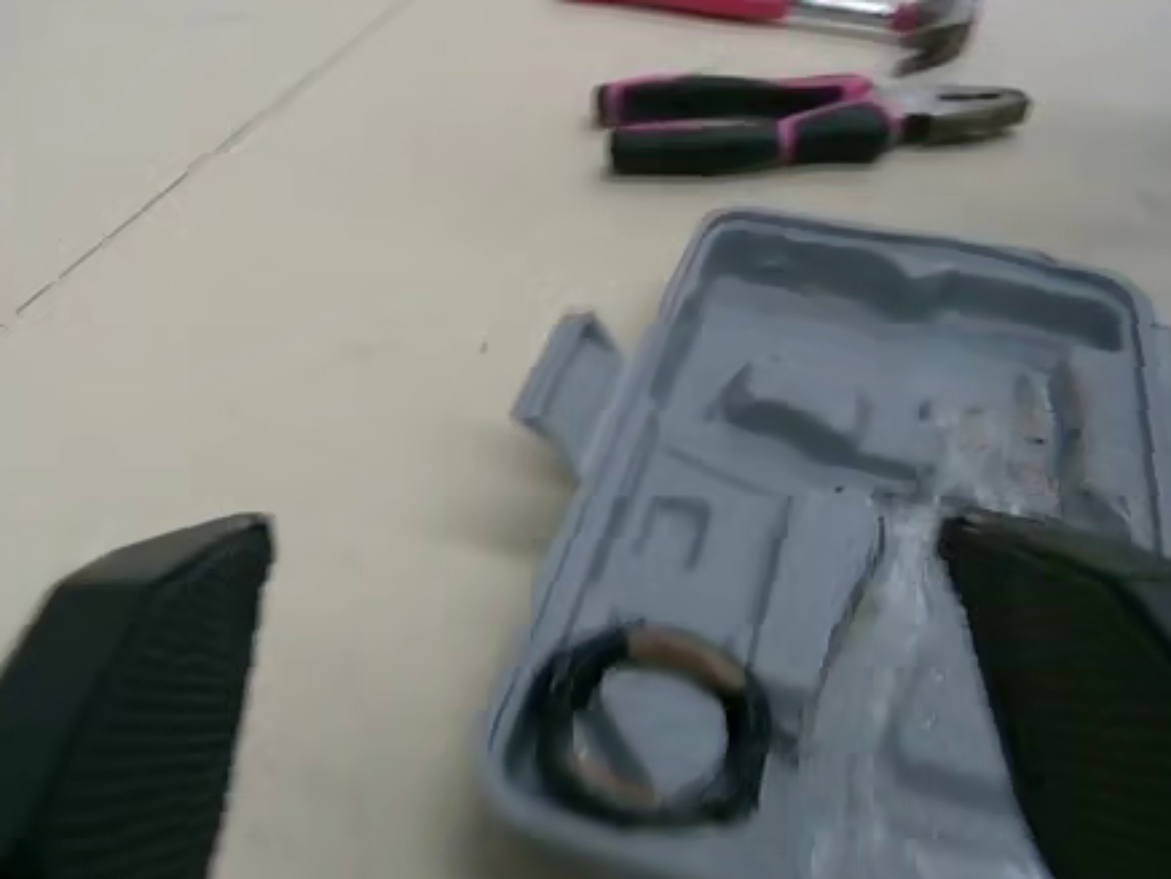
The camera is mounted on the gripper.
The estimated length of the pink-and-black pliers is 14.3 cm.
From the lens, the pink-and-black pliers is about 36.0 cm away.
